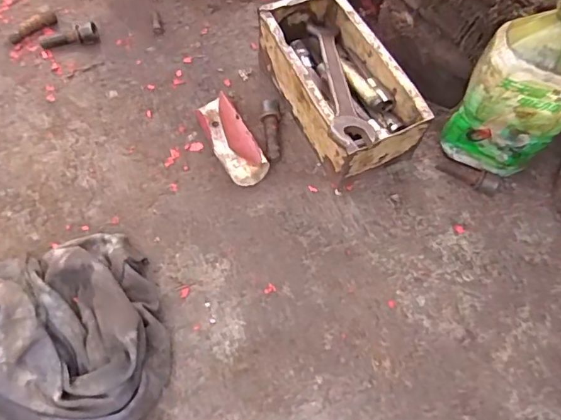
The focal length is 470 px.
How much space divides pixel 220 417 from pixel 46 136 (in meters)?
0.357

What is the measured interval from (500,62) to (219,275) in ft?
1.066

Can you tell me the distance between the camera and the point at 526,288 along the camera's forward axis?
49.3cm

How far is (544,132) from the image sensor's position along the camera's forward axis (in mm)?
448

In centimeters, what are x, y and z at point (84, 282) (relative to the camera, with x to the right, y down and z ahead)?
(-18.7, 6.8, 45.4)

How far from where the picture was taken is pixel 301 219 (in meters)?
0.508

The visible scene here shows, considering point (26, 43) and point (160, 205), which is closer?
point (160, 205)

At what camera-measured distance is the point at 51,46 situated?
0.580 metres

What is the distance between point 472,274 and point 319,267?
0.155 meters

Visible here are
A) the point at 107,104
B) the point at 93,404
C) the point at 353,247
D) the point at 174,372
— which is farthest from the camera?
the point at 107,104

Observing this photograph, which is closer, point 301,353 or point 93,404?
point 93,404

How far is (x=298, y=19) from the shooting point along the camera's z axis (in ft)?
1.821

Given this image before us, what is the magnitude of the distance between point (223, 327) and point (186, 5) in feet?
1.395

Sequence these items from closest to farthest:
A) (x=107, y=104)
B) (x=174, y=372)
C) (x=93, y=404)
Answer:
(x=93, y=404)
(x=174, y=372)
(x=107, y=104)

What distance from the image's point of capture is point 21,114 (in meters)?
0.546

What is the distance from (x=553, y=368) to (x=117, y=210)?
45.6cm

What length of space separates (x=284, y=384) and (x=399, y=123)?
0.292 metres

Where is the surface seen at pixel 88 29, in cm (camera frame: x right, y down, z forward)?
(-24.1, -22.7, 57.2)

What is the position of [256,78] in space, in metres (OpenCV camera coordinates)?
(-0.030, -0.162, 0.568)

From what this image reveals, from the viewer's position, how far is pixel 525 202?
526 mm

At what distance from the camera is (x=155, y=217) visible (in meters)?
0.502

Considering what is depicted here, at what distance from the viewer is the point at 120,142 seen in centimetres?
53.8

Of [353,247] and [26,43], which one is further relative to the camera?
[26,43]
